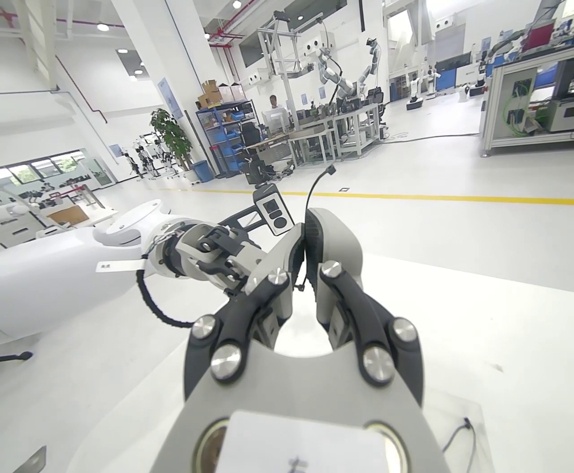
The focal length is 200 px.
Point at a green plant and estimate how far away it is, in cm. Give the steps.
Pixel: (164, 123)
Opposite edges: (166, 144), (183, 131)
Size in pixels = √((183 - 166)² + (144 - 131)²) = 21 px
True size ≈ 51.0 cm
Distance = focal length × true size / size in pixels = 200 × 51.0 / 21 = 485.7 cm
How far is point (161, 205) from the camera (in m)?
0.274
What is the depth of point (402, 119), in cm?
498.3
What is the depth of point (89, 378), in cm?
122.2
